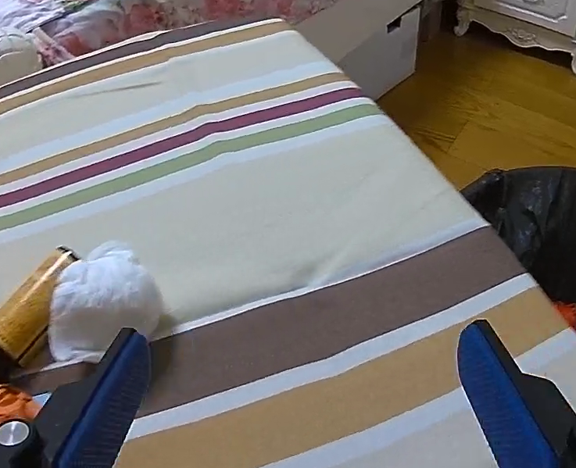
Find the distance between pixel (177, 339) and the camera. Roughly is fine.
18 centimetres.
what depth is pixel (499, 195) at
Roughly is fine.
33 centimetres.
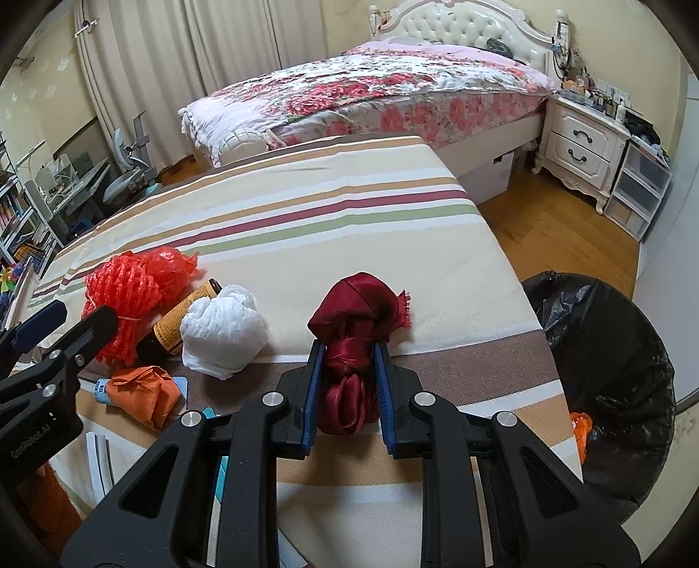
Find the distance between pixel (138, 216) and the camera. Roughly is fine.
28 centimetres.
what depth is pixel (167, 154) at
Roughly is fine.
200 centimetres.
